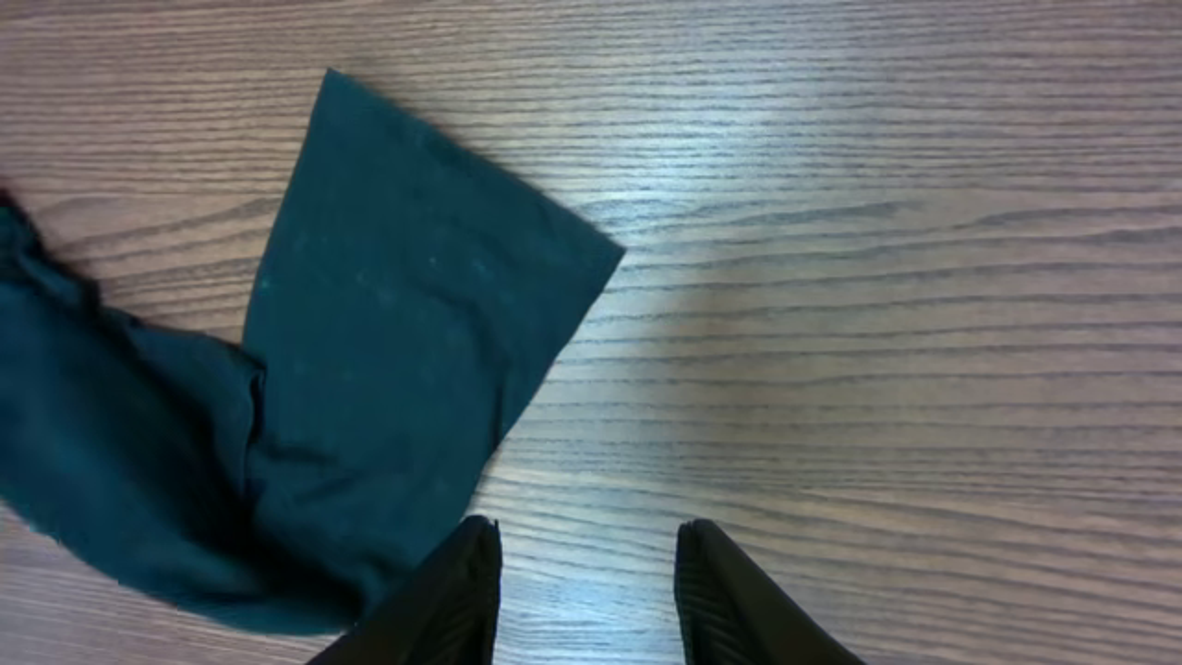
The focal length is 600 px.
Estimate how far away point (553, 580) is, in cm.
27.8
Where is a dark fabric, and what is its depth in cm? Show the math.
Pixel: (252, 492)
Opposite edges: (103, 569), (389, 106)
Span in the image = sqrt((389 - 103)**2 + (569 - 106)**2) = 544 px
Actual span ~ 24.4 cm
Distance = focal length * actual span / span in the image = 600 * 24.4 / 544 = 26.9 cm
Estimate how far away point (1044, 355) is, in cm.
22.7
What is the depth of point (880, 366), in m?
0.238
